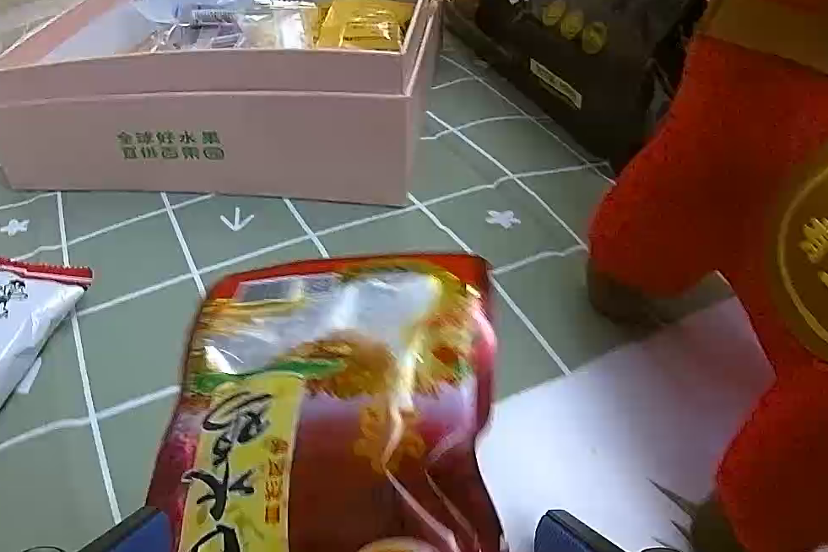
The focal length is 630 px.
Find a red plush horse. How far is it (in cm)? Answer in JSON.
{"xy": [798, 170], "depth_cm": 12.2}
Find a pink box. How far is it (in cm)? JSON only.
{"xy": [310, 124], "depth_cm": 22.5}
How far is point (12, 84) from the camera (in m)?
0.229
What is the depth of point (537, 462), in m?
0.169
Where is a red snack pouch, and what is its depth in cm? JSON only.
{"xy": [319, 490], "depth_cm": 14.9}
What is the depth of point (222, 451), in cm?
16.0
